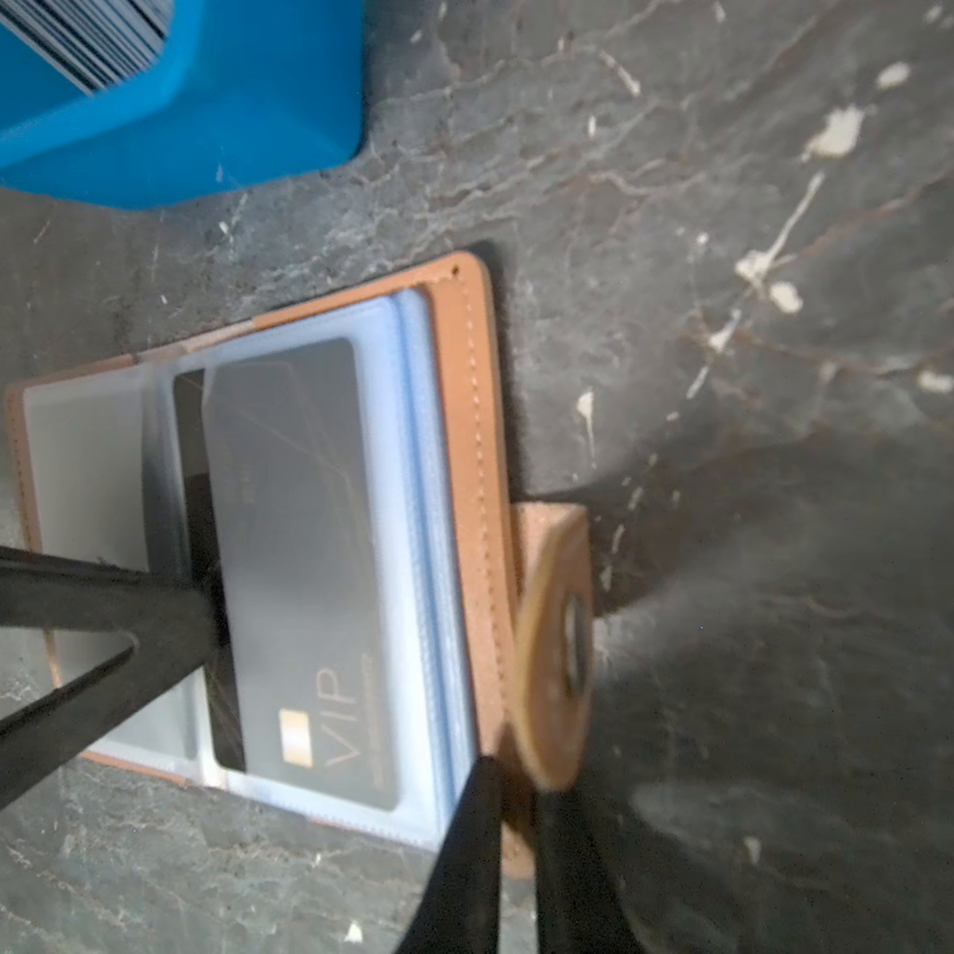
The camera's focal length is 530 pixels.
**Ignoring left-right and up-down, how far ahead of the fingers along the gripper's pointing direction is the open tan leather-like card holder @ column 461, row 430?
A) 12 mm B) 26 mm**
B

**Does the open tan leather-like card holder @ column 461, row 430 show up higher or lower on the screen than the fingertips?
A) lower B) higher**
B

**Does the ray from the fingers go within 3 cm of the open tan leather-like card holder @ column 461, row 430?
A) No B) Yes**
A

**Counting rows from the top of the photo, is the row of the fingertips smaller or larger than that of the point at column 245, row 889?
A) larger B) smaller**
B

